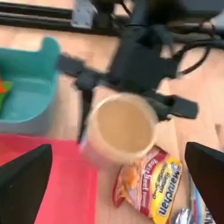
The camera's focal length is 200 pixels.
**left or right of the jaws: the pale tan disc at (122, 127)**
right

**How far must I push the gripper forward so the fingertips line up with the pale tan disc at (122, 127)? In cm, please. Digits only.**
7.6

